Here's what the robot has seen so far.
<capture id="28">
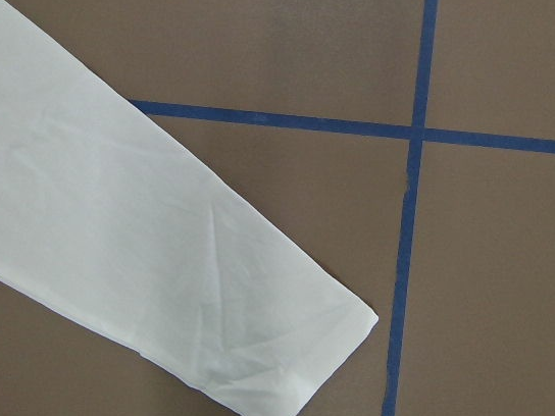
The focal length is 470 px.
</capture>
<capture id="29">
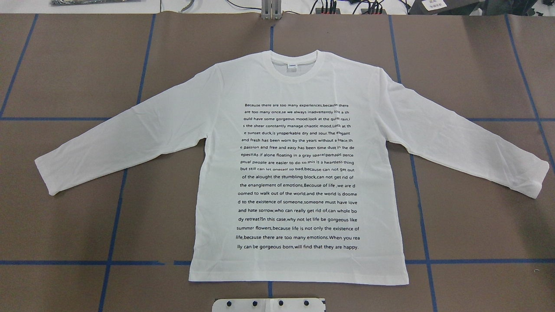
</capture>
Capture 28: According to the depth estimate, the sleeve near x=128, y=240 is 36.8 cm from the camera.
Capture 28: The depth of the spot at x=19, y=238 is 37.2 cm.
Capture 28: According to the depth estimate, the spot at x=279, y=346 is 35.9 cm from the camera.
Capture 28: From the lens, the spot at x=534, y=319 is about 35.4 cm away.
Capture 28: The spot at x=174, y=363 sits 36.3 cm from the camera.
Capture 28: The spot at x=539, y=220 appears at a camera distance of 35.4 cm.
